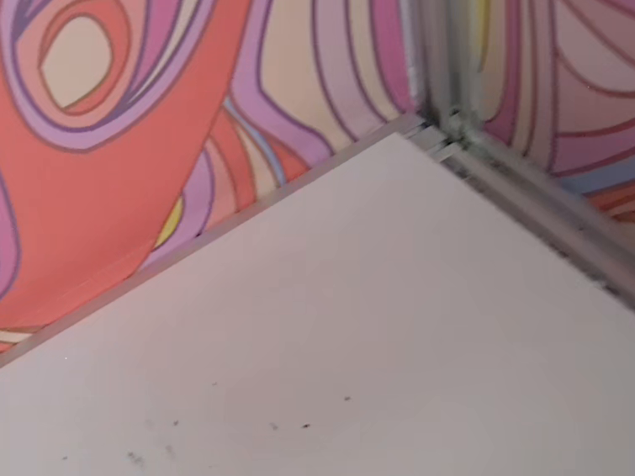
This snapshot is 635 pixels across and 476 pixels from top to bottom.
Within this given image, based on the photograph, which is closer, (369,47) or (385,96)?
(369,47)

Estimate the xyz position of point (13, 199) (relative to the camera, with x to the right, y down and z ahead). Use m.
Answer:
(-0.250, -0.034, 0.431)

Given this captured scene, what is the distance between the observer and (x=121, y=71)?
1.407 feet

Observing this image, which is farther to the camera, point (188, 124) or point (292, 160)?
point (292, 160)

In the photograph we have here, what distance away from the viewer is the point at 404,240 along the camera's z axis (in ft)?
1.52

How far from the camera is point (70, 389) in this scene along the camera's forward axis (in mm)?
429

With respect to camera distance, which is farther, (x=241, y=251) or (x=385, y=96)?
(x=385, y=96)

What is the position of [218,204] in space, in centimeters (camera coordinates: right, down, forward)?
(-9.3, -2.9, 53.5)

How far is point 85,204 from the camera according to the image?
0.47 m

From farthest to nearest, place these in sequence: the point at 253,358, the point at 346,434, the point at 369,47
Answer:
the point at 369,47, the point at 253,358, the point at 346,434

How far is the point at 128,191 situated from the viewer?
481mm

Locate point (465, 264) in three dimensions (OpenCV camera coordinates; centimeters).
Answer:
(9.0, 1.9, 43.8)

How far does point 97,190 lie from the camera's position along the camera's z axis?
46.7cm

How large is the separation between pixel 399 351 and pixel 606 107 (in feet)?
0.63

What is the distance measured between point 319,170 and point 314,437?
0.847ft

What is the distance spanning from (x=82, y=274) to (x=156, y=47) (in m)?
0.20

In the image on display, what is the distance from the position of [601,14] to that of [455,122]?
0.16m

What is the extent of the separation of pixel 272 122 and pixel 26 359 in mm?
298

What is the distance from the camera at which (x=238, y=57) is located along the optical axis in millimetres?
474

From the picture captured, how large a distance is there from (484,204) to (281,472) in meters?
0.23

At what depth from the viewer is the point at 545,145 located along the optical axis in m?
0.52

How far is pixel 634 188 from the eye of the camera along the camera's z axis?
1.525 feet

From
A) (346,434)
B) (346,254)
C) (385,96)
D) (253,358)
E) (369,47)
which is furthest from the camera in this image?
(385,96)
